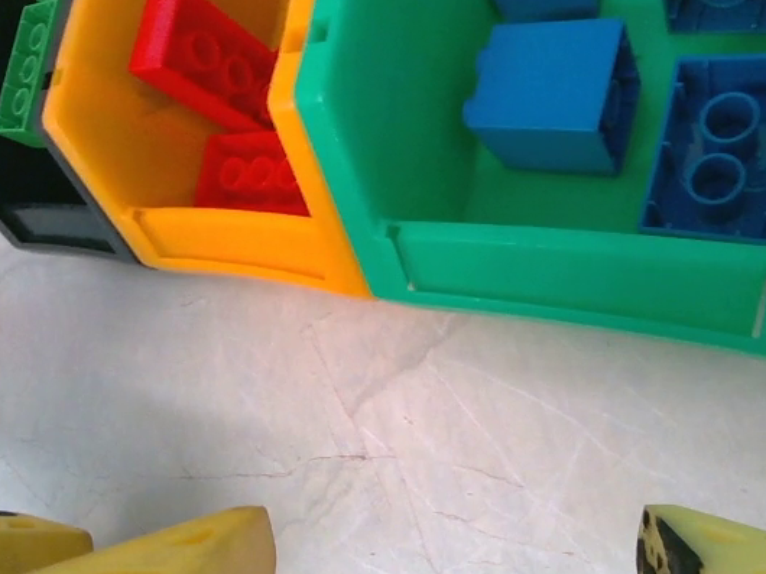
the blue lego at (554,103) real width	0.048 m.
